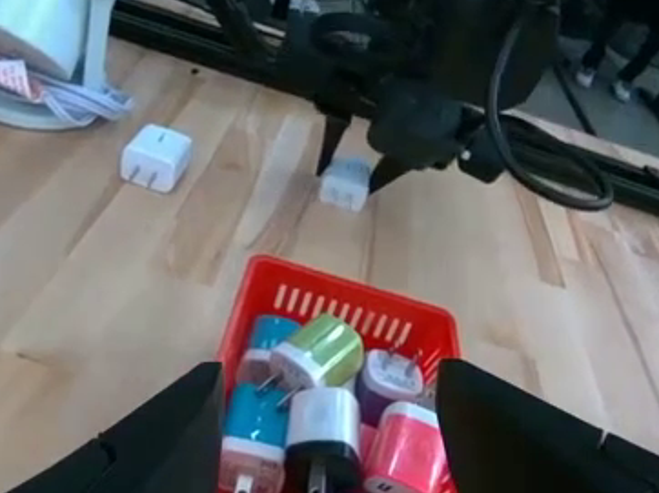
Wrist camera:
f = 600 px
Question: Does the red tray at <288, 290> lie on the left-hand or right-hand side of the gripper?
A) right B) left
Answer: B) left

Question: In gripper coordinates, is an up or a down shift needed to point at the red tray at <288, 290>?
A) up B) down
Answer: B) down

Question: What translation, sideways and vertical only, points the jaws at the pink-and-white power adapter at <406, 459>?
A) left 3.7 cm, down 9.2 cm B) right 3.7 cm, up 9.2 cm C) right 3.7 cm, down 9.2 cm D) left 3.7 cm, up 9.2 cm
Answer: C) right 3.7 cm, down 9.2 cm

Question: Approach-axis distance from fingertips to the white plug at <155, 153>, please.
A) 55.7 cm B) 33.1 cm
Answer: B) 33.1 cm

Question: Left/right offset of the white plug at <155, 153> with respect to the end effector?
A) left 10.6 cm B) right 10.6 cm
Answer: A) left 10.6 cm

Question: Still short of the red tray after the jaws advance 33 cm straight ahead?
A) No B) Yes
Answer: A) No

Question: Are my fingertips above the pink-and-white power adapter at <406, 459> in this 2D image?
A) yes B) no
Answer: A) yes

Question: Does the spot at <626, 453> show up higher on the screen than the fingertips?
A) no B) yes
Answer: A) no

